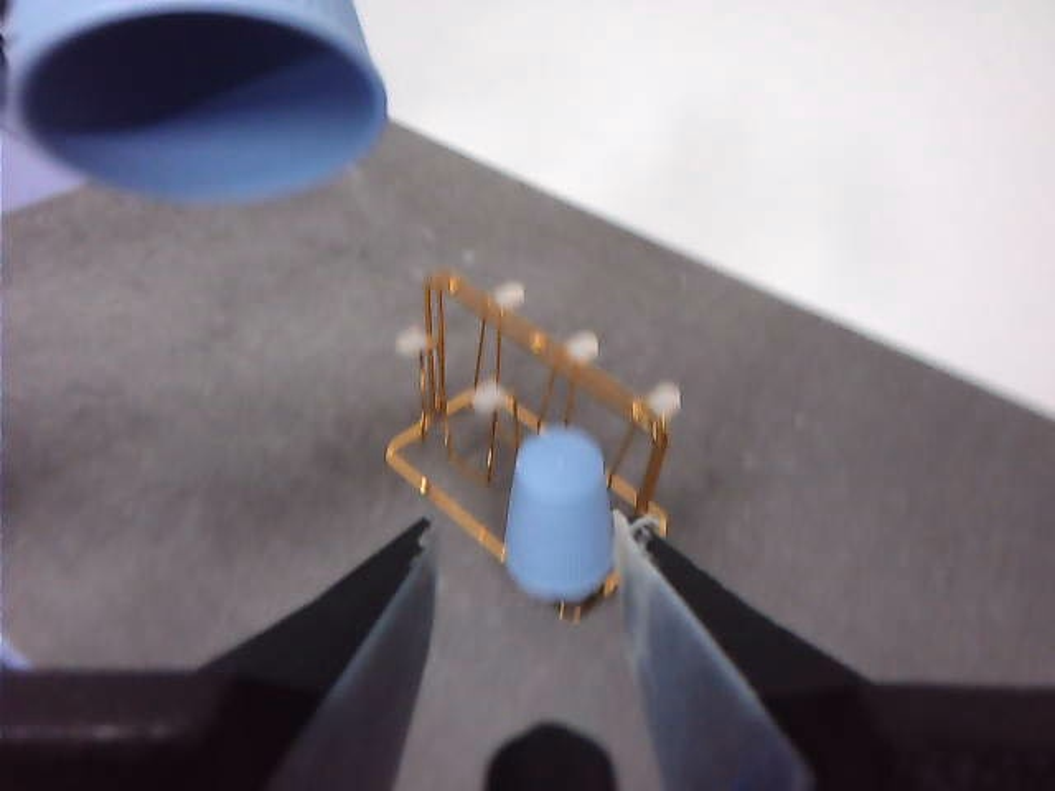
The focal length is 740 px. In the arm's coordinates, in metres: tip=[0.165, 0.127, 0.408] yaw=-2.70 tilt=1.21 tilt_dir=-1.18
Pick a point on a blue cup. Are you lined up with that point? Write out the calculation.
Blue cup: at (557, 523)
Where the gripper would land, going straight down: below the picture
Gap right in the picture ≈ 0.049 m
Gap up in the picture ≈ 0.206 m
Picture right, in the arm's axes = (cos(yaw), sin(yaw)) = (cos(-2.70), sin(-2.70)) = (-0.904, -0.427)
Picture up, in the arm's axes = (-sin(yaw), cos(yaw)) = (0.427, -0.904)
Move = gap right × picture right + gap up × picture up = 0.049 × (-0.904, -0.427) + 0.206 × (0.427, -0.904) = (0.044, -0.207) m
New position = tip + move = (0.165, 0.127) + (0.044, -0.207) = (0.209, -0.080) m
Length of the move = √(0.044² + (-0.207)²) = 0.212 m
Lined up (within 0.02 m)? 0.212 ≥ 0.02, so no
